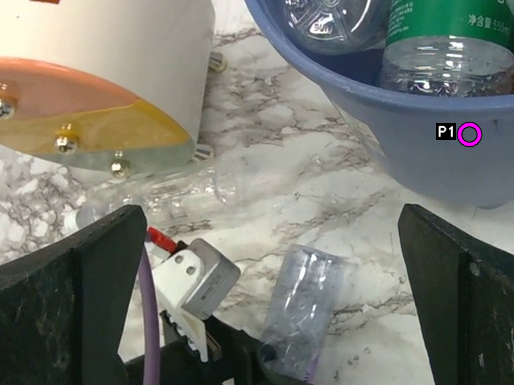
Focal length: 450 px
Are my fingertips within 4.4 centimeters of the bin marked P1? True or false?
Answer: False
